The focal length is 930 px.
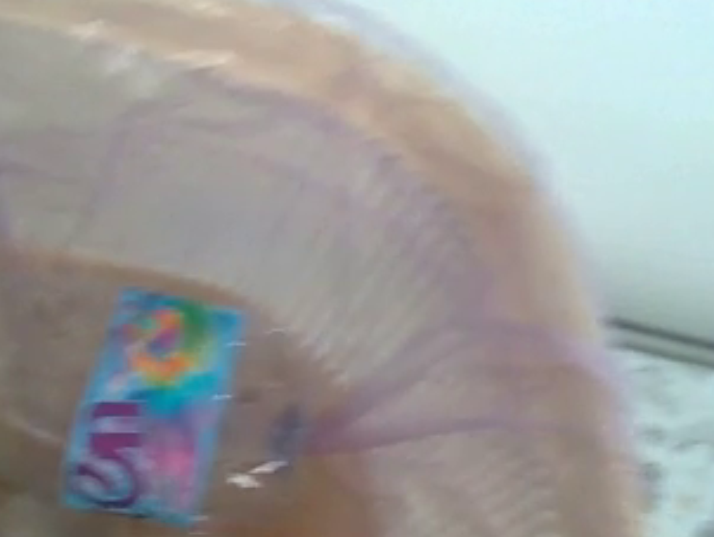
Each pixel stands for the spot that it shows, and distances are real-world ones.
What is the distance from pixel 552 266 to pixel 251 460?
0.105 m

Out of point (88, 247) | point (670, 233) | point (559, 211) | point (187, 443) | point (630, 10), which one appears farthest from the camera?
point (670, 233)

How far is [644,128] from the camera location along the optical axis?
57.6cm

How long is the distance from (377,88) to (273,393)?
10.1 centimetres

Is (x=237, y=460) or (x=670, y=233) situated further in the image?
(x=670, y=233)

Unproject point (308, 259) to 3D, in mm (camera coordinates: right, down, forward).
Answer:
(-15, -2, 288)

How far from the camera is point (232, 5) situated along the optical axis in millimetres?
230

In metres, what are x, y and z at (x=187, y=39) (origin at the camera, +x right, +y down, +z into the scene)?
(-0.042, -0.056, 0.232)

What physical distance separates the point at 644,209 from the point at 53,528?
46.4 cm

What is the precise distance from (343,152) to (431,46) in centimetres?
28.4

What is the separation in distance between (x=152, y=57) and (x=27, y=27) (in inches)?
1.21

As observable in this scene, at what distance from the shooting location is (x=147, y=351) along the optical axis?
267 millimetres

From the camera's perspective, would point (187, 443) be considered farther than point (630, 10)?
No

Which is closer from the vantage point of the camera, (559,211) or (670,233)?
(559,211)

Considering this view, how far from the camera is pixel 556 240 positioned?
22.5 centimetres

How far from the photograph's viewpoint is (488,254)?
0.783ft

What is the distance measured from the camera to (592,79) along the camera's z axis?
546mm

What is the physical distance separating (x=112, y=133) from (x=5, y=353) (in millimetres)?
96

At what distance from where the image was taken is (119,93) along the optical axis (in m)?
0.240

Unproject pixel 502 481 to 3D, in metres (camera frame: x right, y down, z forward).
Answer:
(0.035, 0.051, 0.222)

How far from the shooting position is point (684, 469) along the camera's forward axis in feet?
2.031

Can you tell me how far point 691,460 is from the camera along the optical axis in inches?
24.66

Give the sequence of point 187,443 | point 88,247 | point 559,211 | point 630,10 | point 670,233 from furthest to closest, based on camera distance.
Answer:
point 670,233, point 630,10, point 88,247, point 187,443, point 559,211
